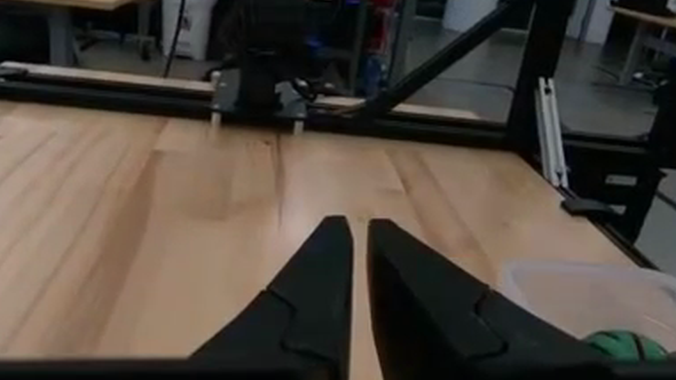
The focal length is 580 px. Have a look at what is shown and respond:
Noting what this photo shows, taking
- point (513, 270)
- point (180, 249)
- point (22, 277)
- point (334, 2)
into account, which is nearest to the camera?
point (513, 270)

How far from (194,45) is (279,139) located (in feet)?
9.924

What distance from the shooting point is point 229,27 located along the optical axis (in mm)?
704

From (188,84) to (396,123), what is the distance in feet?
0.999

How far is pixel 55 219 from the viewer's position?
468 millimetres

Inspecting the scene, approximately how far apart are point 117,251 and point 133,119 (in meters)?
0.310

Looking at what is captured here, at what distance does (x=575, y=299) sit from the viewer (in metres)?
0.351

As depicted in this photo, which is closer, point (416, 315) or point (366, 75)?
point (416, 315)

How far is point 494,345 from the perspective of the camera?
6.3 cm

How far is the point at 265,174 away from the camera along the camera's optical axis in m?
0.612

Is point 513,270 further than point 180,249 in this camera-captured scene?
No

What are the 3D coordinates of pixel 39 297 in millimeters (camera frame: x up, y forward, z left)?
(-71, 375, 198)

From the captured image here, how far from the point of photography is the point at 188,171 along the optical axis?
59.2 cm

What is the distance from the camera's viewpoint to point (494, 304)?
0.241 feet

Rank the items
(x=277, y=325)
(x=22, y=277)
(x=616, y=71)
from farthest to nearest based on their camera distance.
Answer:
(x=616, y=71), (x=22, y=277), (x=277, y=325)

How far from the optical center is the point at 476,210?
2.015ft

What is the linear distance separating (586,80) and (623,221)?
4053mm

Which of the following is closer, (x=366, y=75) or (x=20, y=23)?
(x=20, y=23)

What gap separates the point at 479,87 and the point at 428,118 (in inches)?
108.58

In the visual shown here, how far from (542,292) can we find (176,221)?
0.302 m

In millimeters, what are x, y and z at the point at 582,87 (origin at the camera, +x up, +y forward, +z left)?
(747, 4227, -1775)

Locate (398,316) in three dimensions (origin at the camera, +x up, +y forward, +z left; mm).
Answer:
(-18, 85, -9)

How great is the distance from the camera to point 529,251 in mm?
548
